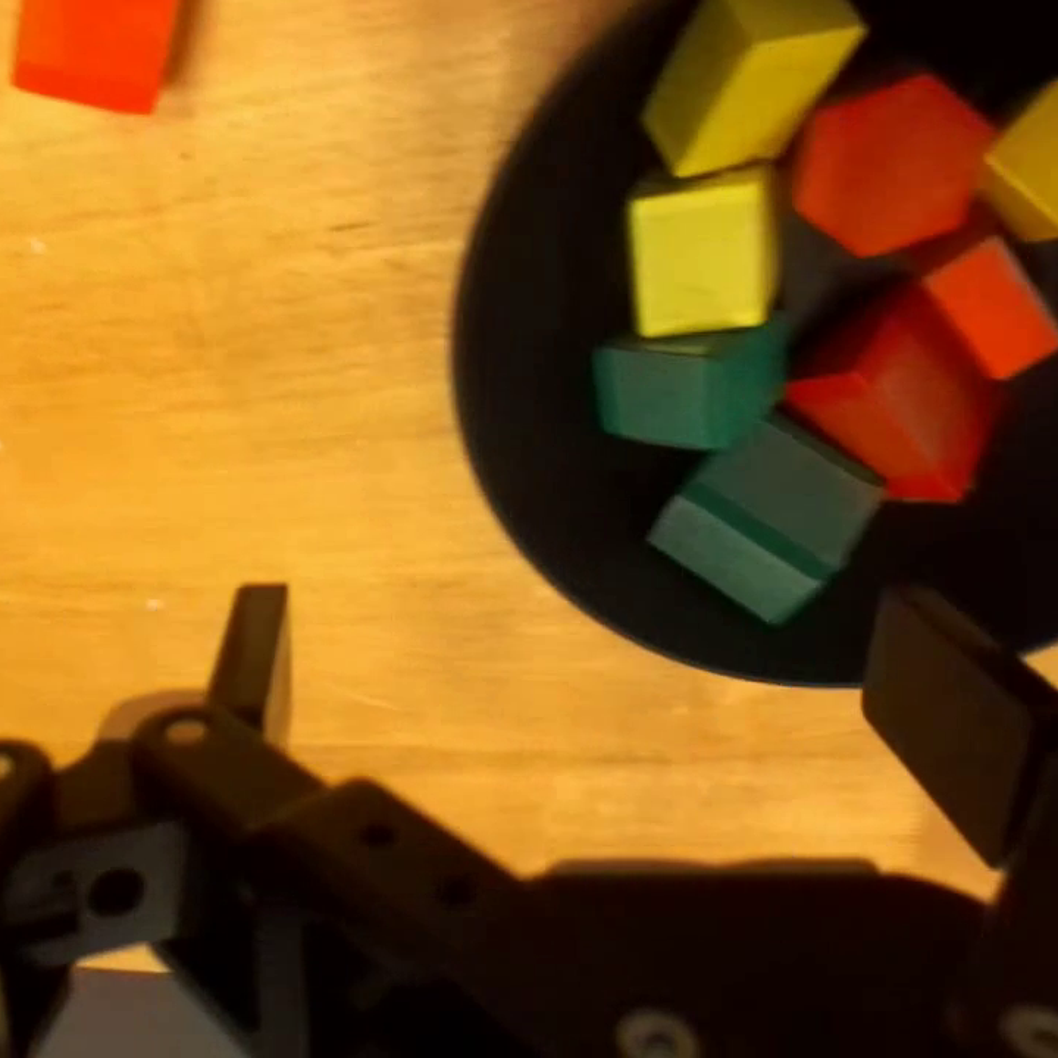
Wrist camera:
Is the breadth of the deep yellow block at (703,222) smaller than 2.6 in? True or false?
true
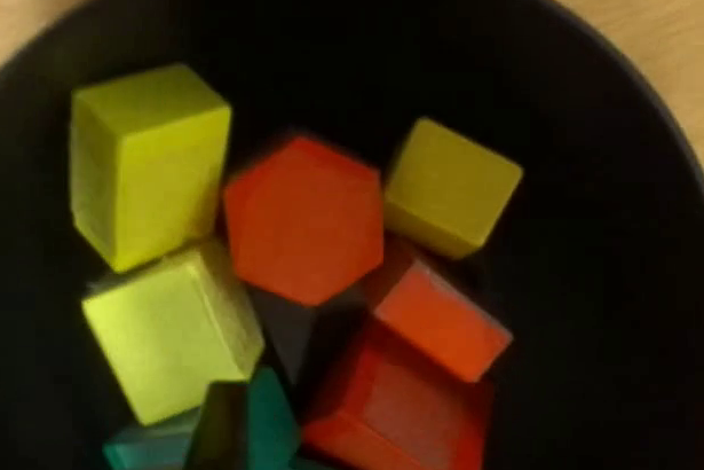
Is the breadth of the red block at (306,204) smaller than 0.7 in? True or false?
false
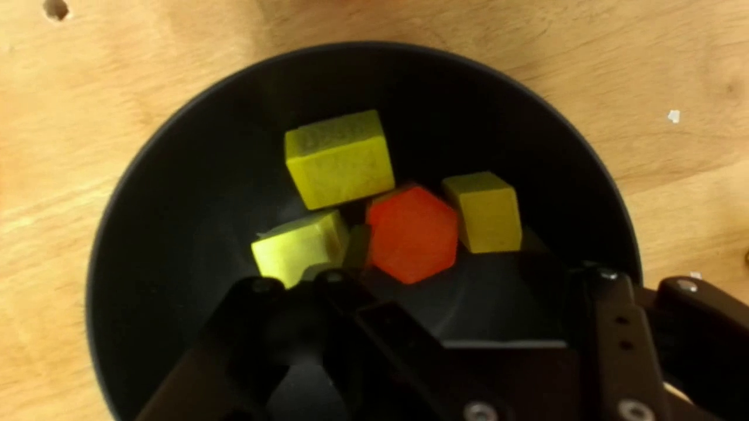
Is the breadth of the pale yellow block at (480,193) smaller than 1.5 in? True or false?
true
